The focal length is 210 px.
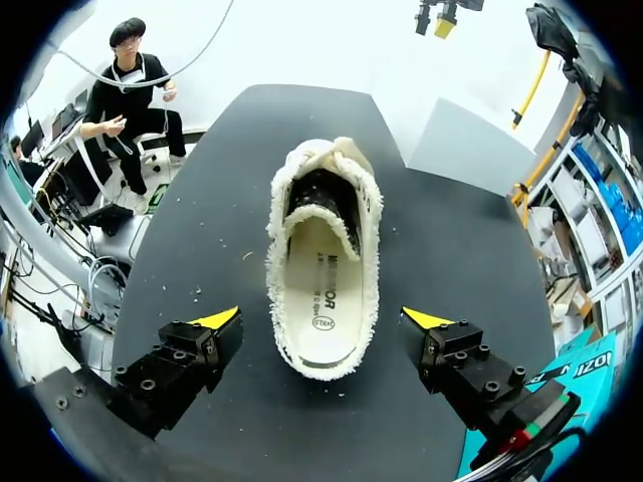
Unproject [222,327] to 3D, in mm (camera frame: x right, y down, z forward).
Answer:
(-46, 42, 85)

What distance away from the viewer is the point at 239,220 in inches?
9.04

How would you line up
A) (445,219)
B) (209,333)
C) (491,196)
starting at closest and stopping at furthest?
(209,333) < (445,219) < (491,196)

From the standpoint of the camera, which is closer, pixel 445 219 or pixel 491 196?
pixel 445 219

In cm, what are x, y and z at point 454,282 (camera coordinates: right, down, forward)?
(16.3, 5.5, 21.9)

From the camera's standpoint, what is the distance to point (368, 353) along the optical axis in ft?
0.55

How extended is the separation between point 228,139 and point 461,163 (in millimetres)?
414

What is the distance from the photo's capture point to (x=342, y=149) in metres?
0.19

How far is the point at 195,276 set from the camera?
186 mm

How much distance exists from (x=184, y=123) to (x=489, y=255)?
212.3 cm

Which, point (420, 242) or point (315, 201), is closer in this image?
point (315, 201)

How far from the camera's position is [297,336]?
142mm

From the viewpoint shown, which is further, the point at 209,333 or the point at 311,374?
the point at 311,374

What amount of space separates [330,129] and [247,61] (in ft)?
4.35

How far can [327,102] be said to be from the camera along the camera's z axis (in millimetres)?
443

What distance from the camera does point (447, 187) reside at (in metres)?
0.32

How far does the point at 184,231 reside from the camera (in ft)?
0.70

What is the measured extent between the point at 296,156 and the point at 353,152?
55 mm

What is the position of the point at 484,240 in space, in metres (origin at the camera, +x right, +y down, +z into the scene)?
(0.261, 0.005, 0.265)

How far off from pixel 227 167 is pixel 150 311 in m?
0.22

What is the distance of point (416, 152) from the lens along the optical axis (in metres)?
0.30

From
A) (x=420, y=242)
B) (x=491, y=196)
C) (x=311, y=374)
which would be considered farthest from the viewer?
(x=491, y=196)

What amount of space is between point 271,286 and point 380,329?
0.378ft
